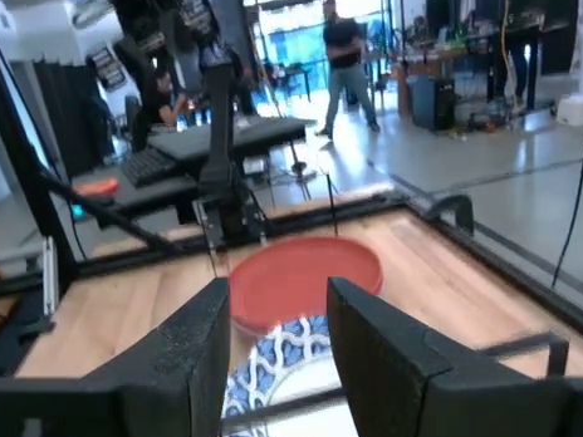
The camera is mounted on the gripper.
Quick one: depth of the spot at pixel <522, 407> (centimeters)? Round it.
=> Estimated at 5 cm.
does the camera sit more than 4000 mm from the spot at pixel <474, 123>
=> yes
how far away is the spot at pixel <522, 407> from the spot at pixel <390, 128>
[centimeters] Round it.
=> I get 550 cm.
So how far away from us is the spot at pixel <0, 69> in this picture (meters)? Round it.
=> 0.66 m or so.
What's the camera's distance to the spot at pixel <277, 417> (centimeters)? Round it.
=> Looks like 22 cm.
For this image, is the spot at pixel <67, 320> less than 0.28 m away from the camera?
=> no
